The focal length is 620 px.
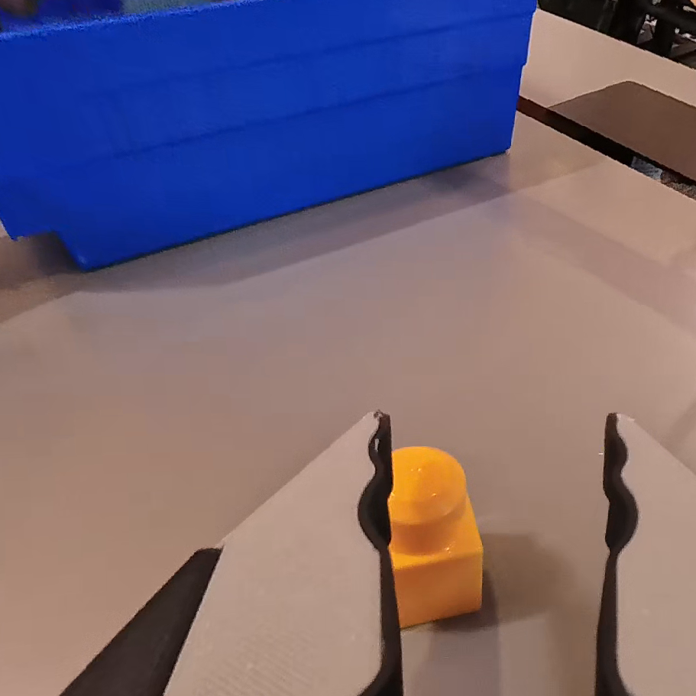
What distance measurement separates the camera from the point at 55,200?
332mm

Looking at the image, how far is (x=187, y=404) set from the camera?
0.279 metres

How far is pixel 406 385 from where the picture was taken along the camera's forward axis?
27.2cm

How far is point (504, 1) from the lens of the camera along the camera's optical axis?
36.2 cm

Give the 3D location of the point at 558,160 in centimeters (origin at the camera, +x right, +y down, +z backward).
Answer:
(14.2, -12.2, -41.7)

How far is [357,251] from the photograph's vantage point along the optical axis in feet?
1.166

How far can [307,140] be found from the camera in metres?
0.365

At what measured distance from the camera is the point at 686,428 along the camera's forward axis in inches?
9.05

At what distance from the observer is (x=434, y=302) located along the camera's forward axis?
12.36 inches

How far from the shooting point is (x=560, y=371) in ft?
0.872
